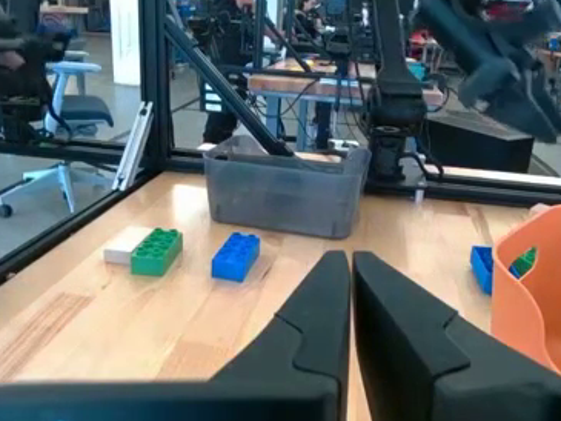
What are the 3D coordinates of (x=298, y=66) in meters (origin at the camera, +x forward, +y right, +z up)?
(2.211, 0.087, 0.650)

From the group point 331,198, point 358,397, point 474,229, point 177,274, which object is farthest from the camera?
point 474,229

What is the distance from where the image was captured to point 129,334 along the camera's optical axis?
15.72 inches

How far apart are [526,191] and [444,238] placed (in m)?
0.240

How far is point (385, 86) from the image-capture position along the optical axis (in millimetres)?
697

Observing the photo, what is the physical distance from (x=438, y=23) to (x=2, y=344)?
1.712 feet

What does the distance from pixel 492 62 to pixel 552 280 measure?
22.4 cm

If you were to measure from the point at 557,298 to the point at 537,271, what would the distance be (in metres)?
0.035

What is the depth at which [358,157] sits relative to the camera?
0.665 metres

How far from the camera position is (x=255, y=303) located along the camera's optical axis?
1.463 ft

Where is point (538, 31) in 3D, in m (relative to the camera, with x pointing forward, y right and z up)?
(0.496, 0.273, 0.189)

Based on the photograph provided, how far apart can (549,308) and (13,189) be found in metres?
2.953

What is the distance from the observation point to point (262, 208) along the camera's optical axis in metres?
0.585

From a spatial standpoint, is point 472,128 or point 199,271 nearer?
point 199,271

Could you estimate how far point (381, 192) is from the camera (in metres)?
0.726

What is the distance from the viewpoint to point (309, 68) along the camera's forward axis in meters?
2.114

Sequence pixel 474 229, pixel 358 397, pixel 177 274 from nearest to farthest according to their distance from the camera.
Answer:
pixel 358 397, pixel 177 274, pixel 474 229

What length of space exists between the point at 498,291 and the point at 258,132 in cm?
50.8

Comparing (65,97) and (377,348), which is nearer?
(377,348)

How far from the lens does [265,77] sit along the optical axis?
195.5cm

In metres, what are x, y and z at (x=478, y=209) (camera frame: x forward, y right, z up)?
(0.692, 0.284, 0.001)

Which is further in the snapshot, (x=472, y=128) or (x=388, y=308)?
(x=472, y=128)

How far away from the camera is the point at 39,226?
7.965ft
